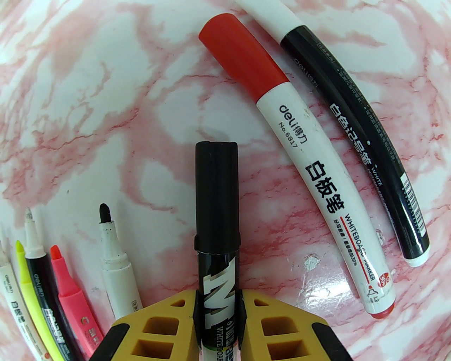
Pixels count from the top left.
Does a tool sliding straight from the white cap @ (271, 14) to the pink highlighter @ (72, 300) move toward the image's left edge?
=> Yes
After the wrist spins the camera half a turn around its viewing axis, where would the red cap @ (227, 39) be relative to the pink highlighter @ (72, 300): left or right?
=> Left
